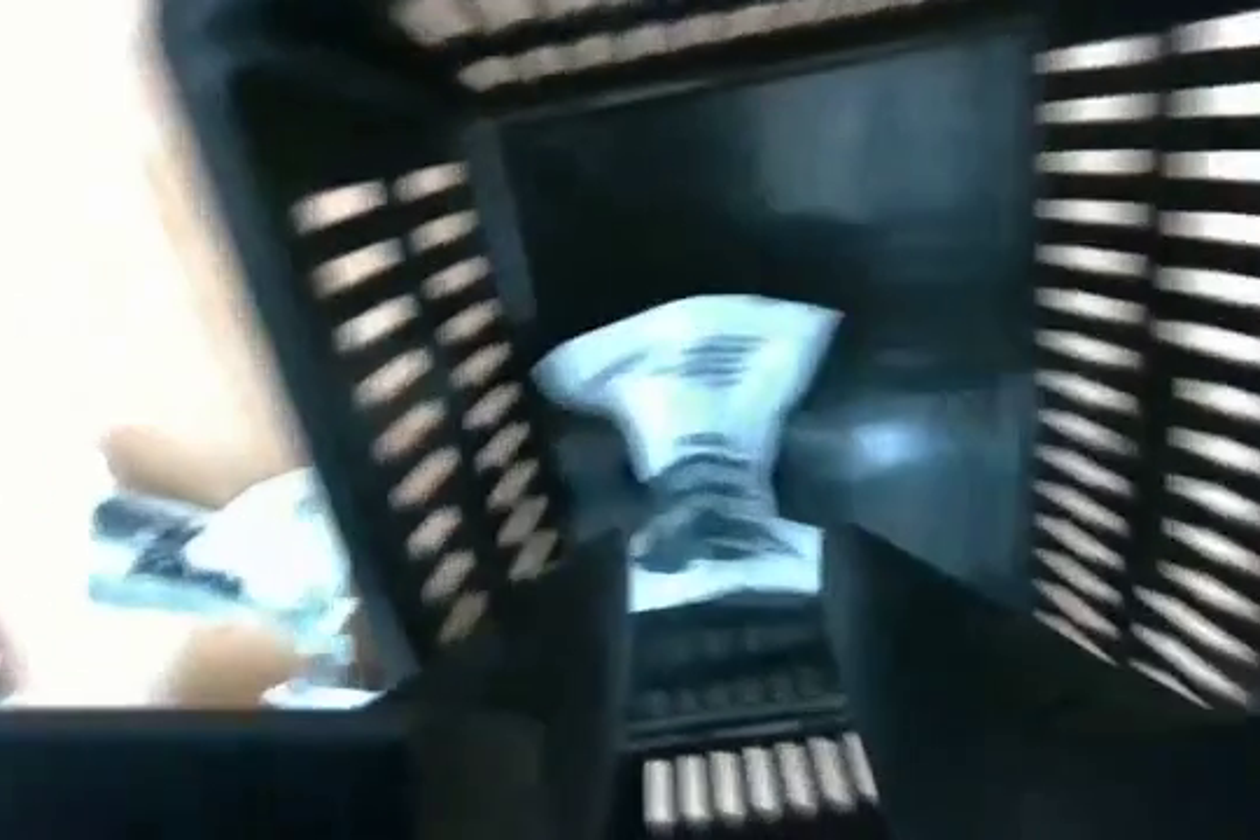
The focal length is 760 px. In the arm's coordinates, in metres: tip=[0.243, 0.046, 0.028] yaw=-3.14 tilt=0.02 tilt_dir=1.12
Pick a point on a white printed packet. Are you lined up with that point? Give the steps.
White printed packet: at (684, 432)
Spot straight below the gripper: (716, 477)
Error right in the picture ≈ -0.006 m
Error up in the picture ≈ 0.008 m
Picture right, in the arm's axes = (cos(yaw), sin(yaw)) = (cos(-3.14), sin(-3.14)) = (-1.000, -0.002)
Picture up, in the arm's axes = (-sin(yaw), cos(yaw)) = (0.002, -1.000)
Move = error right * picture right + error up * picture up = -0.006 * (-1.000, -0.002) + 0.008 * (0.002, -1.000) = (0.006, -0.008) m
Goal = tip + move = (0.243, 0.046) + (0.006, -0.008) = (0.249, 0.038) m
Length of the move = sqrt(0.006^2 + (-0.008)^2) = 0.010 m
Lined up (within 0.02 m)? 0.010 < 0.02, so yes
